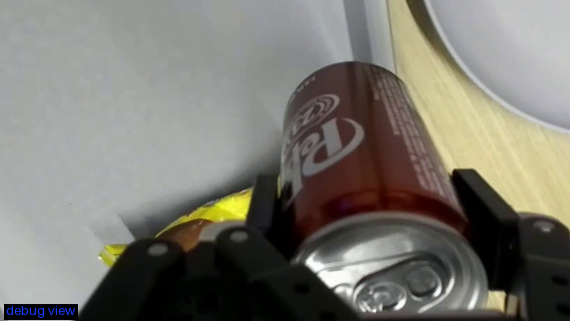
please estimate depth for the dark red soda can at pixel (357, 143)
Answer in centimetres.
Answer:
The scene depth at the dark red soda can at pixel (357, 143) is 15.0 cm.
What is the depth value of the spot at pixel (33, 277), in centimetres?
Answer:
The distance between the lens and the spot at pixel (33, 277) is 33.8 cm.
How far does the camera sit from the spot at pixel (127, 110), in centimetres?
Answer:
In this image, the depth of the spot at pixel (127, 110) is roughly 28.5 cm.
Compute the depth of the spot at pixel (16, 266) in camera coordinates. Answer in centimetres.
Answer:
The estimated depth of the spot at pixel (16, 266) from the camera is 33.3 cm.
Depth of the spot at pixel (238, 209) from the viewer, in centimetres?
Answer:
The distance from the camera to the spot at pixel (238, 209) is 29.4 cm.
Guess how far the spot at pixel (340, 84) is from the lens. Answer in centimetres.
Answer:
The spot at pixel (340, 84) appears at a camera distance of 18.4 cm.
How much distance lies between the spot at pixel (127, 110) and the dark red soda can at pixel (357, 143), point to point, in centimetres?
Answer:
A string stretched from the spot at pixel (127, 110) to the dark red soda can at pixel (357, 143) would measure 17.7 cm.
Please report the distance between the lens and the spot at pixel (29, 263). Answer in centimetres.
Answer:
The spot at pixel (29, 263) appears at a camera distance of 33.2 cm.
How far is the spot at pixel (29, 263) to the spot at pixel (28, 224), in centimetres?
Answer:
A straight line from the spot at pixel (29, 263) to the spot at pixel (28, 224) would be 3.1 cm long.
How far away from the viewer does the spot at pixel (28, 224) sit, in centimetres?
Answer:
The spot at pixel (28, 224) lies at roughly 31.8 cm from the camera.
